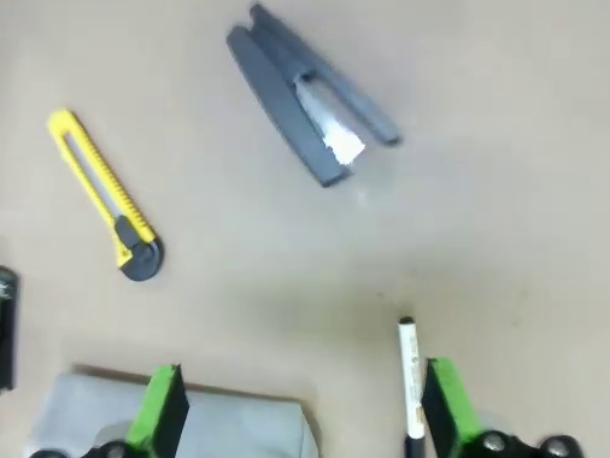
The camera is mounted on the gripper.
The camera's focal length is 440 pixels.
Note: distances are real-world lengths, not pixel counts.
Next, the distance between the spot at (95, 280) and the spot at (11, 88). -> I'd say 0.186 meters.
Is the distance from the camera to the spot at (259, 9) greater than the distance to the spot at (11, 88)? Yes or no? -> No
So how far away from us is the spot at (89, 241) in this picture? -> Its depth is about 0.300 meters.
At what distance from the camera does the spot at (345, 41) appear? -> Somewhere near 0.266 meters.
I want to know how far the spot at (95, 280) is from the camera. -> Approximately 0.302 meters.
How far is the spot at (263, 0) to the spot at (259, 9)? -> roughly 0.035 meters
